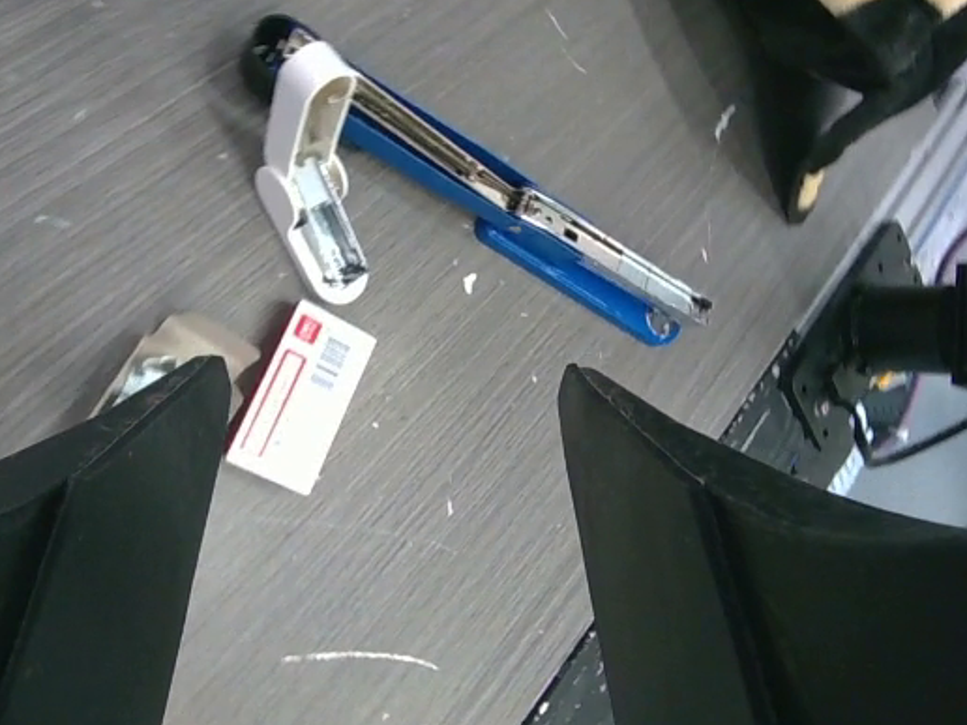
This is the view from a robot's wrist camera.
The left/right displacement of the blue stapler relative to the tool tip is 6.0 centimetres to the right.
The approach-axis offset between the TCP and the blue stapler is 15.8 centimetres.
